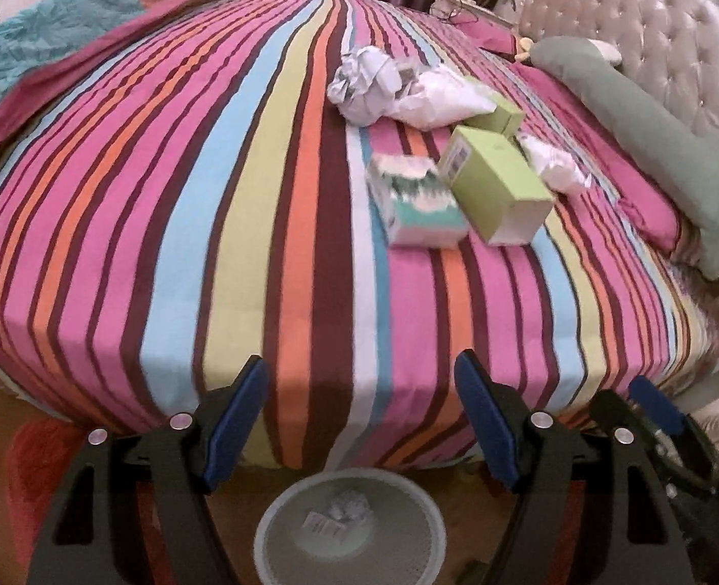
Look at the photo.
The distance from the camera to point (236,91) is 0.25 meters.
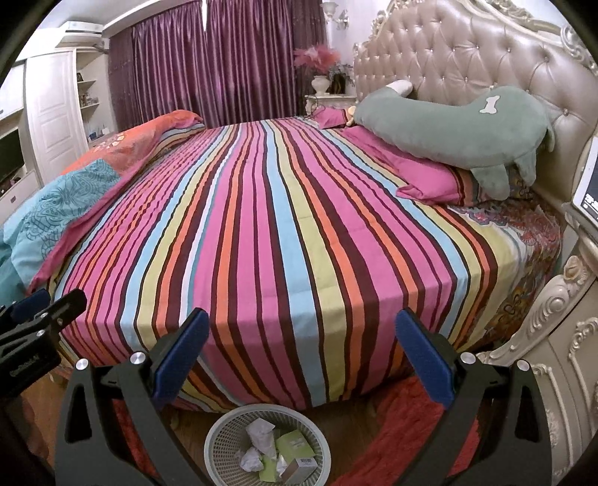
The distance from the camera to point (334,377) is 0.34 meters.
